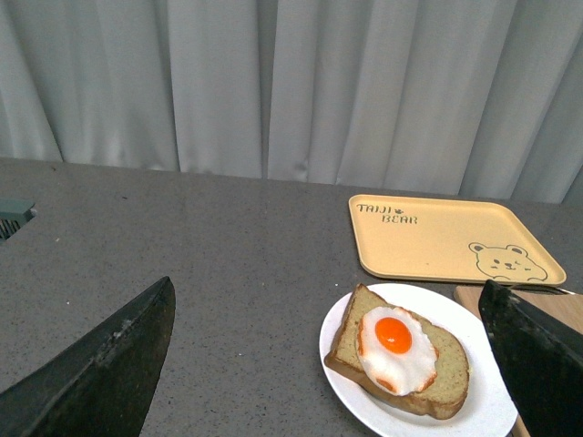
Advance the TCP 200 millimetres along its approach direction: would it remain short of the plate at (385, 421)? No.
Which way is the plate at (385, 421) from the fingertips, left or right, and how far? No need to be exact. Roughly 77 millimetres to the right for the plate at (385, 421).
